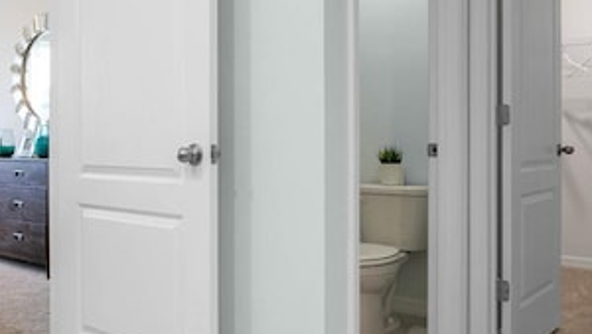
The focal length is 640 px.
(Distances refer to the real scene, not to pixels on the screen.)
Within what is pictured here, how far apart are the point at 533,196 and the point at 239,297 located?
1.57 m

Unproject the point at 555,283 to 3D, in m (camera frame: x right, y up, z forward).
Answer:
(1.19, -0.54, 3.30)

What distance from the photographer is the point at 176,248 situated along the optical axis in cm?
188

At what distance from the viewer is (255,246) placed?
6.29ft

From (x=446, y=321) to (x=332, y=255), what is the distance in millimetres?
1005

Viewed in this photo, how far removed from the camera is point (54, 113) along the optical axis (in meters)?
2.26

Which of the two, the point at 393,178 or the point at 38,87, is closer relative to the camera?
the point at 393,178

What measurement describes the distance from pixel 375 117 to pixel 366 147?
6.7 inches

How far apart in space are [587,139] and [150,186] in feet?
12.5

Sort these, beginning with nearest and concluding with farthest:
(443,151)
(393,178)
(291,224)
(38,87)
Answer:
(291,224) → (443,151) → (393,178) → (38,87)

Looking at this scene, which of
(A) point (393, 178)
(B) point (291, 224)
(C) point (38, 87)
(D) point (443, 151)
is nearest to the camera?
(B) point (291, 224)

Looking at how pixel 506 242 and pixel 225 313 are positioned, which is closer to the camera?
pixel 225 313

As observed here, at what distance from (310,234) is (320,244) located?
0.13 ft

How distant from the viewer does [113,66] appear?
2.02 m

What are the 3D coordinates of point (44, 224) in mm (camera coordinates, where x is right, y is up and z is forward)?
(-1632, -376, 3983)

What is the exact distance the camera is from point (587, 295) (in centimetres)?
415

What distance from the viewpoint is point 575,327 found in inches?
136

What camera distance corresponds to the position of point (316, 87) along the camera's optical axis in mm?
1776

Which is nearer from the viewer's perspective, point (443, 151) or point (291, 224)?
point (291, 224)

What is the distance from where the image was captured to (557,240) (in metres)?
3.25

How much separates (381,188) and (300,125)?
161cm

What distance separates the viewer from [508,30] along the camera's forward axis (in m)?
2.66

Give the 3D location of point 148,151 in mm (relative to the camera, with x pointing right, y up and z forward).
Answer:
(-454, 48, 1926)
